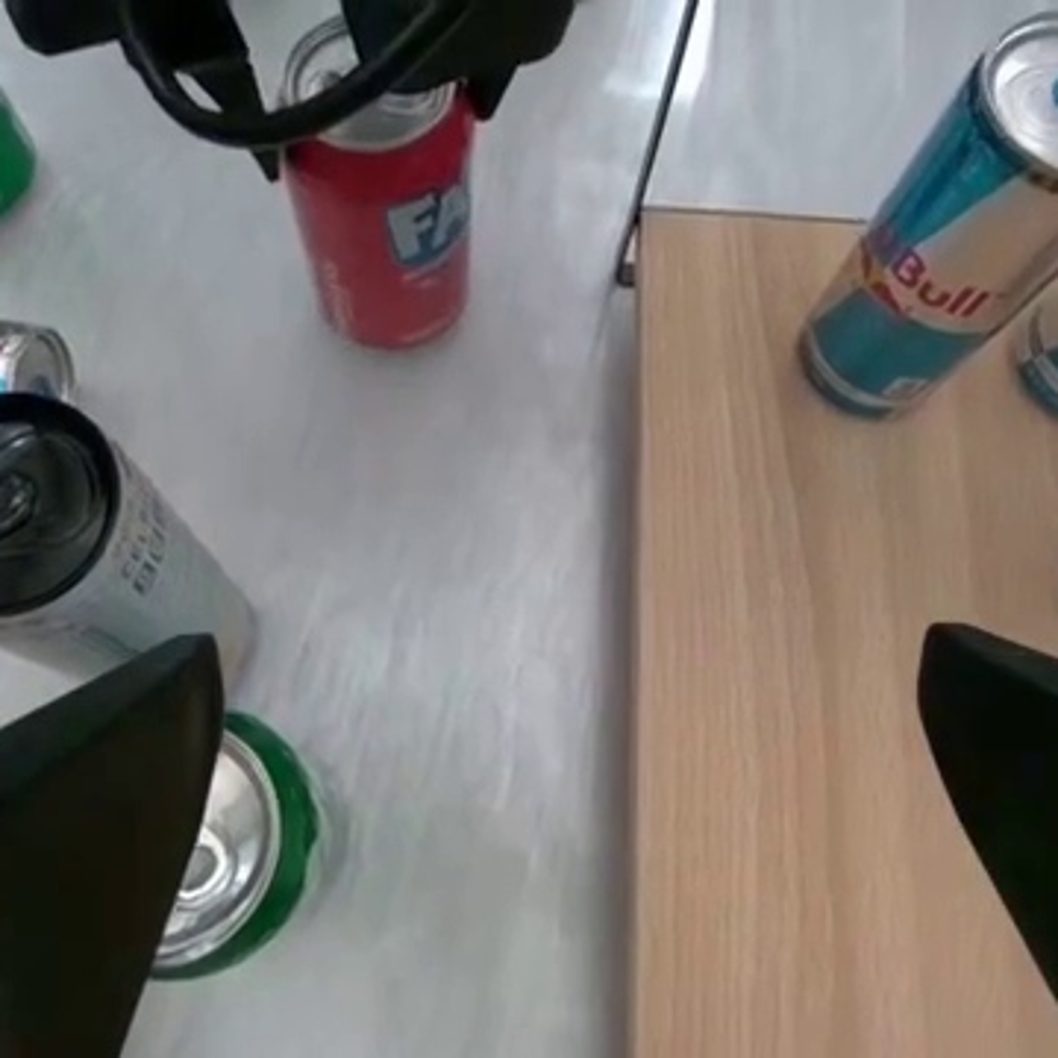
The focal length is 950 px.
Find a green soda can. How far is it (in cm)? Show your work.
Position in the image: (251, 877)
Opposite edges: (222, 969), (288, 747)
Size in pixels = √((288 − 222)² + (969 − 747)²) = 232 px
True size ≈ 5.3 cm
Distance from the camera = focal length × true size ÷ size in pixels = 950 × 5.3 ÷ 232 = 21.7 cm
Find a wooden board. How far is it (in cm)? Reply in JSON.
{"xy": [844, 530], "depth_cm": 33.5}
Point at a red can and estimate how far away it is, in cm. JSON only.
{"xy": [380, 174], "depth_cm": 29.1}
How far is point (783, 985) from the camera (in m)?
0.29
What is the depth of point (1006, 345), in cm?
35.7
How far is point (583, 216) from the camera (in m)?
0.43
